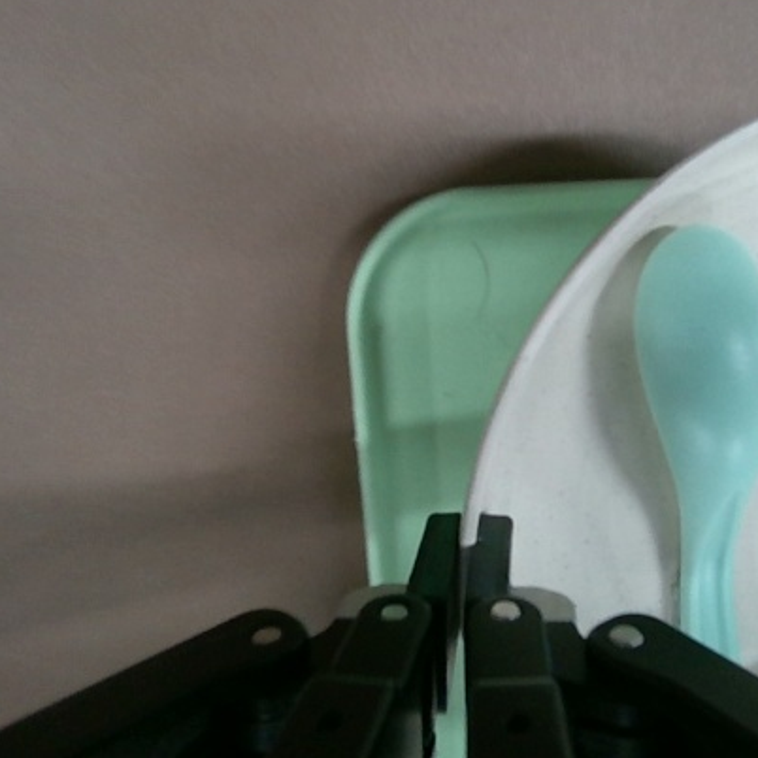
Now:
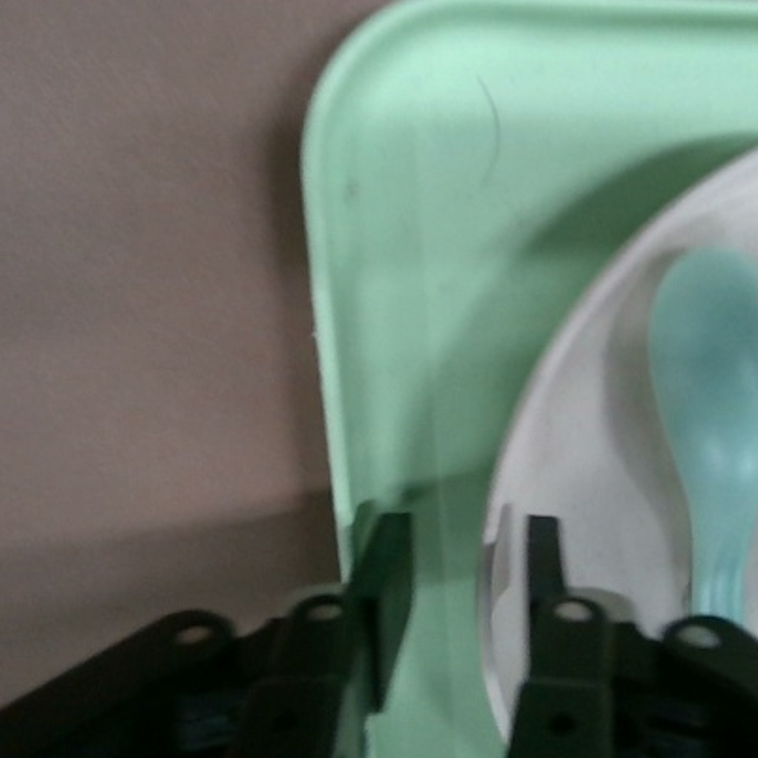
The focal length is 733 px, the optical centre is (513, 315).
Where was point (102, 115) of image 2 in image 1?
[204, 292]
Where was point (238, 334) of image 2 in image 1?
[295, 438]
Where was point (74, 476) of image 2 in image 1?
[178, 544]
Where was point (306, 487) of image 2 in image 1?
[342, 546]
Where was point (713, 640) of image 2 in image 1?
on the gripper
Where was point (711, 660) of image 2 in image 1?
on the gripper
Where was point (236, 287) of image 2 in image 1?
[295, 405]
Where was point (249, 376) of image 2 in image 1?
[303, 467]
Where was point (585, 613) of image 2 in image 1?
on the gripper
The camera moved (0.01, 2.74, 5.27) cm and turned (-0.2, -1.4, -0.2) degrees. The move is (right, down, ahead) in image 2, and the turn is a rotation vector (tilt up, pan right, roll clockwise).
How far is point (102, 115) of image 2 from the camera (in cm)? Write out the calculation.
Match in image 1: (204, 292)
Lens distortion: small
Corrected for the turn = (204, 292) rotated by (0.2, 1.4, 0.2) degrees = (225, 289)
Parallax in y = 289 - 115 = 174 px
Pixels from centre = 289 - 315 = -26 px
Depth = (focal length · move down - pixels from centre · move ahead) / parallax = (733 · 2.74 - (-26) · 5.27) / 174 = (2008.42 - (-137.02)) / 174 = 2145.44 / 174 = 12.3 cm
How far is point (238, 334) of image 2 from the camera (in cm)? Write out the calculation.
Match in image 1: (295, 438)
Lens distortion: small
Corrected for the turn = (295, 438) rotated by (0.2, 1.4, 0.2) degrees = (314, 434)
Parallax in y = 434 - 334 = 100 px
Pixels from centre = 434 - 315 = 119 px
Depth = (focal length · move down - pixels from centre · move ahead) / parallax = (733 · 2.74 - 119 · 5.27) / 100 = (2008.42 - 627.13) / 100 = 1381.29 / 100 = 13.8 cm
